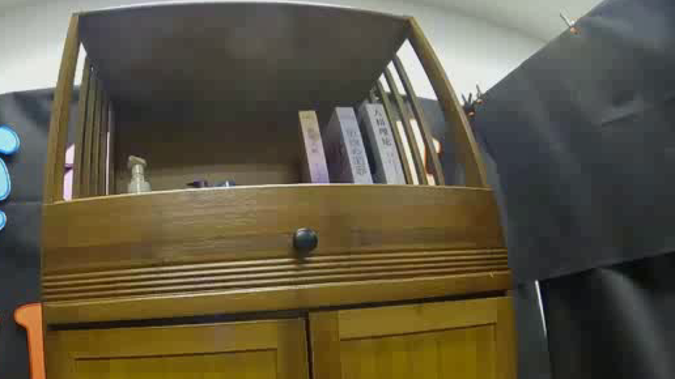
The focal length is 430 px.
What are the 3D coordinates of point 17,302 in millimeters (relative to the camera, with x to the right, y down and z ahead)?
(-652, 233, 645)

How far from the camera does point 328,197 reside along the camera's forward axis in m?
0.46

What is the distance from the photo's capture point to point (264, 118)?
2.954 ft

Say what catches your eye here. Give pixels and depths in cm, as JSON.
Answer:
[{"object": "round knob", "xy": [305, 242], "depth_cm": 41.5}]

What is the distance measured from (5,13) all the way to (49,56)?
605 millimetres

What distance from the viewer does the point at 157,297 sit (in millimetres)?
354

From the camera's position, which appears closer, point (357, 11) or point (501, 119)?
point (357, 11)

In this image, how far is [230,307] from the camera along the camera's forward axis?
372 millimetres

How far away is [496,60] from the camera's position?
5.555ft

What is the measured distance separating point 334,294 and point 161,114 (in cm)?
62.8

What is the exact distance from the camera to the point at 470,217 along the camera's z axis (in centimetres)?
51.4

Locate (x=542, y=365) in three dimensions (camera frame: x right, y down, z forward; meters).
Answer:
(0.627, 0.490, 1.010)

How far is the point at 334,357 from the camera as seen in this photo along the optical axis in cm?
38.7

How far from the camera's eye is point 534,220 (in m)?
1.17

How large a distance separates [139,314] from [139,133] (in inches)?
22.83

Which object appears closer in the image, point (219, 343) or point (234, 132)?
point (219, 343)

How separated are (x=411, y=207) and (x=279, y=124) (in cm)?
48.5

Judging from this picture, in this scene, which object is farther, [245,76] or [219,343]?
[245,76]
